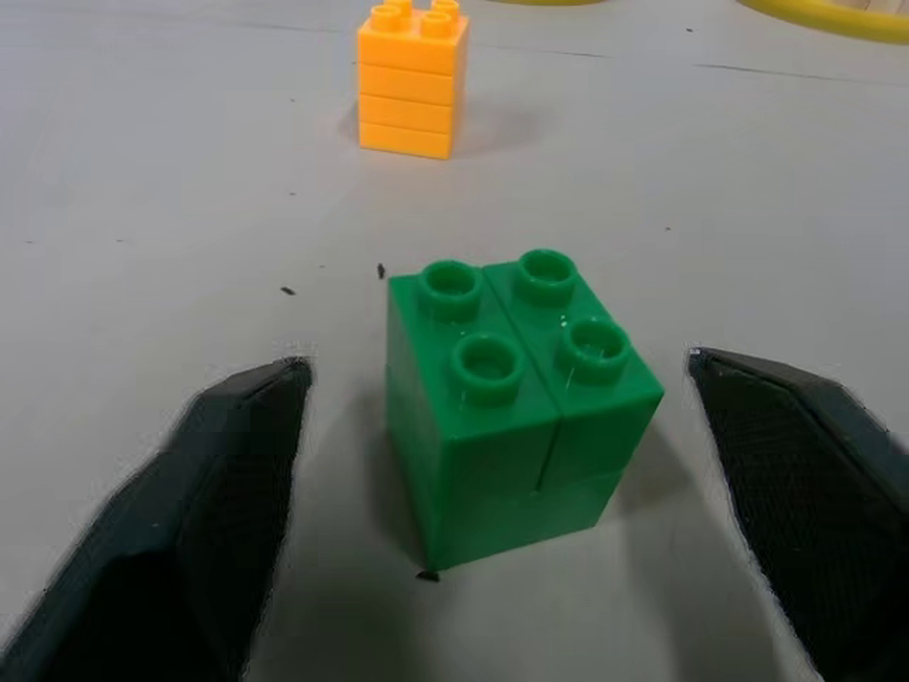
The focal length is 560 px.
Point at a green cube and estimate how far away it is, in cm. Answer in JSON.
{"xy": [517, 404], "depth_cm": 8.1}
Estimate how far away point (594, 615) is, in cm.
9.3
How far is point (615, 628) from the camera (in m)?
0.091
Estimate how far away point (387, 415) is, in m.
0.113
